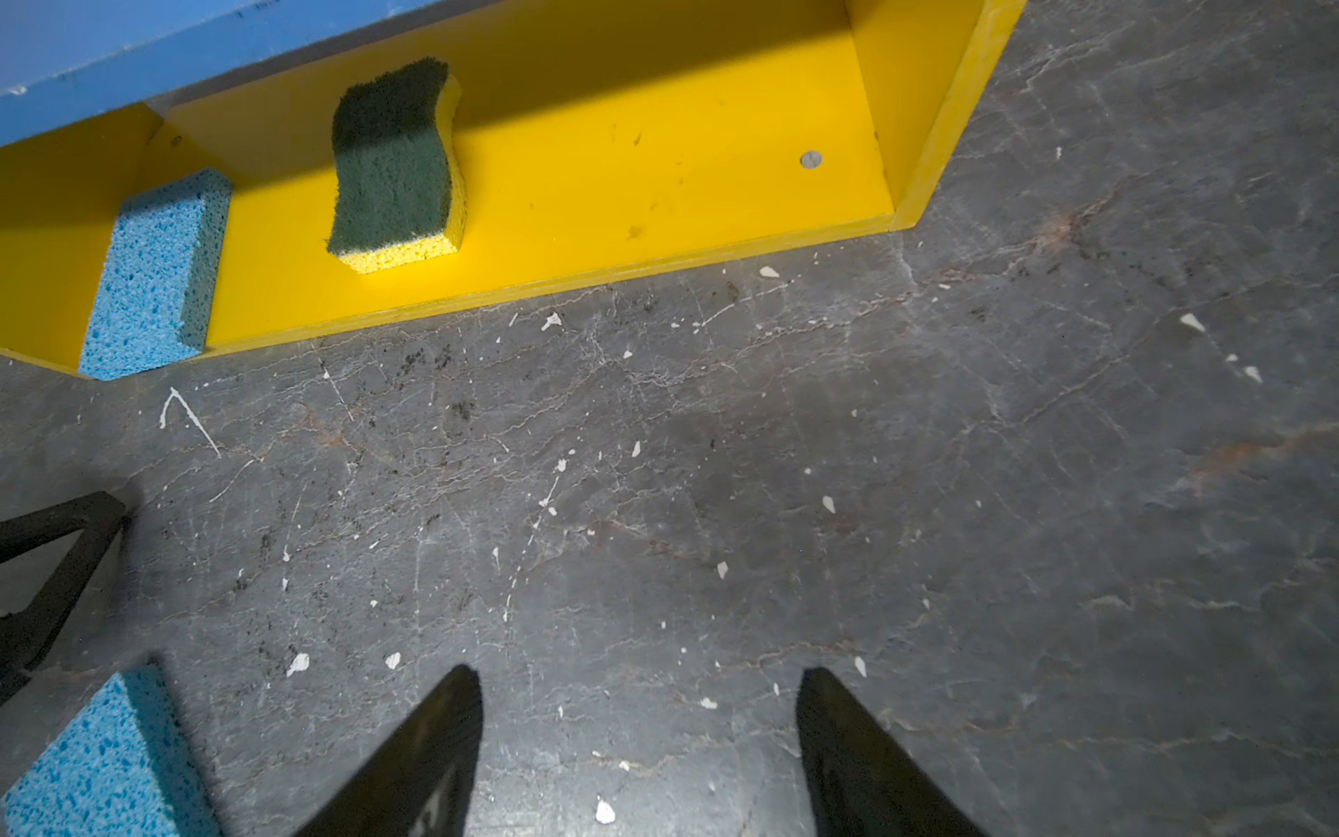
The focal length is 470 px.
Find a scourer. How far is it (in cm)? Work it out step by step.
Position in the image: (402, 190)
Endpoints: (390, 72), (397, 265)
Size in pixels = sqrt((397 - 390)**2 + (265 - 72)**2) = 193 px
Real size ~ 11.0 cm
Distance from the camera = focal length * real size / size in pixels = 470 * 11.0 / 193 = 26.8 cm
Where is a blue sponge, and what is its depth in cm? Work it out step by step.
Position in the image: (155, 291)
Endpoints: (138, 371), (179, 180)
Size in pixels = sqrt((179 - 138)**2 + (371 - 180)**2) = 195 px
Real size ~ 12.2 cm
Distance from the camera = focal length * real size / size in pixels = 470 * 12.2 / 195 = 29.4 cm
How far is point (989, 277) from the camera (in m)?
0.203
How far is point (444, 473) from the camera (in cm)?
23.7
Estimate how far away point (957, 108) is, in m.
0.160
